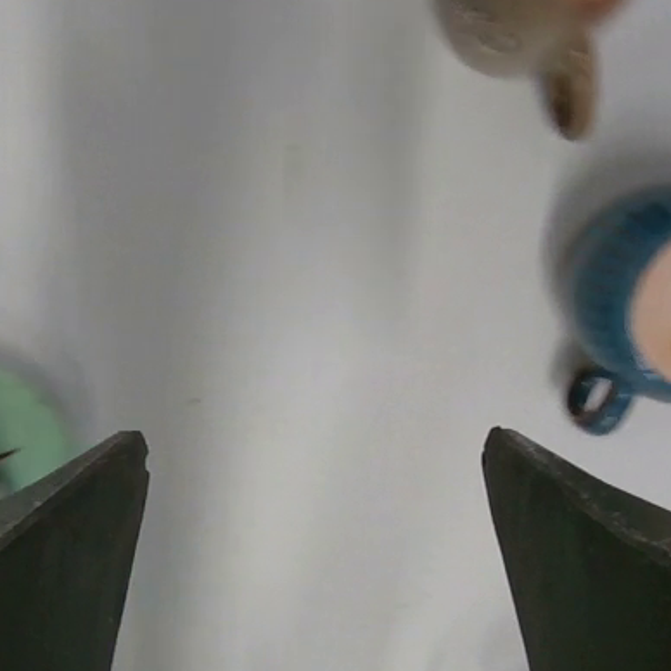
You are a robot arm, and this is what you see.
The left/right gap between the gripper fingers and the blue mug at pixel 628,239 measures 12 centimeters right.
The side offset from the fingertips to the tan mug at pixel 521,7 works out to 6 centimeters right.
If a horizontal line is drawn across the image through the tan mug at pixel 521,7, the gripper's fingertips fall below it.
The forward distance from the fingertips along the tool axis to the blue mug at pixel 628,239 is 11 centimeters.
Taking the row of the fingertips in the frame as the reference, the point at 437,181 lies above it.
